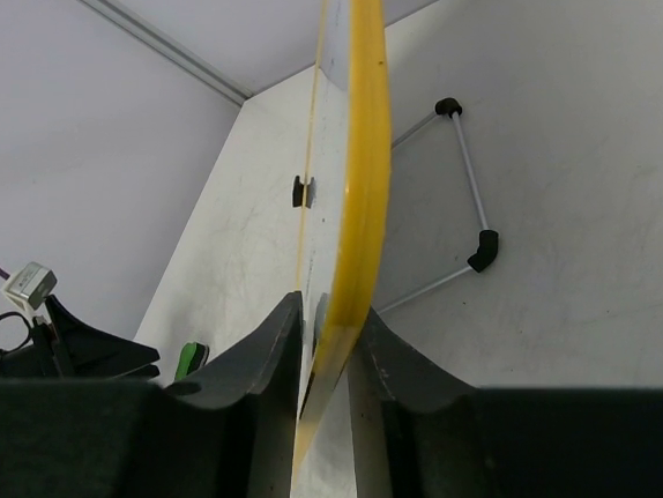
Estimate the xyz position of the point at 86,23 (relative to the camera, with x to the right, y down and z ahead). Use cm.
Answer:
(-40.5, -37.1, 73.3)

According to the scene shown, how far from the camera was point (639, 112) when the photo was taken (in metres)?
0.230

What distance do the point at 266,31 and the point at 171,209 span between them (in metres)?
0.360

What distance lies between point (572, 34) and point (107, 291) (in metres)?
0.764

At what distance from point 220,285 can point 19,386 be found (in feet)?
1.791

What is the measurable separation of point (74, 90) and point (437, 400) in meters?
0.845

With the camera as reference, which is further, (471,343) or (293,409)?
(471,343)

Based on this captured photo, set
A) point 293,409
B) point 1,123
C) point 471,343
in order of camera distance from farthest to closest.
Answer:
1. point 1,123
2. point 471,343
3. point 293,409

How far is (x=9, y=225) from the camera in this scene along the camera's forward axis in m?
0.695

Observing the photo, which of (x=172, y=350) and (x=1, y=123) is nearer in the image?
(x=172, y=350)

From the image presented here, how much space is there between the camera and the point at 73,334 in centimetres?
43.8

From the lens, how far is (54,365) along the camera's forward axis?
0.426 metres

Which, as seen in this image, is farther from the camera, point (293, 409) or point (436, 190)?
point (436, 190)

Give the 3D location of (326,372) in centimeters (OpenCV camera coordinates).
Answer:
(-0.1, 2.7, 10.0)

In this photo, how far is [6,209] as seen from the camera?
0.691 metres

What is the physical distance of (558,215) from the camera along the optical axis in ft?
0.789

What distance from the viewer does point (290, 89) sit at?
0.681 meters

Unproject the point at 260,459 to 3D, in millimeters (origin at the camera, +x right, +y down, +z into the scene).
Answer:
(-11, 32, 67)

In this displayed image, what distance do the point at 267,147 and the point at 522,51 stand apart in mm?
399

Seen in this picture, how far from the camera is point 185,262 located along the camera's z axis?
0.722 meters

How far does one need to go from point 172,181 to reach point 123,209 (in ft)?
0.332

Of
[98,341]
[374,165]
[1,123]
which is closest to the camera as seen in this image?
[374,165]

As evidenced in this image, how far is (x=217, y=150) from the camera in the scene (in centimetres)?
87.4
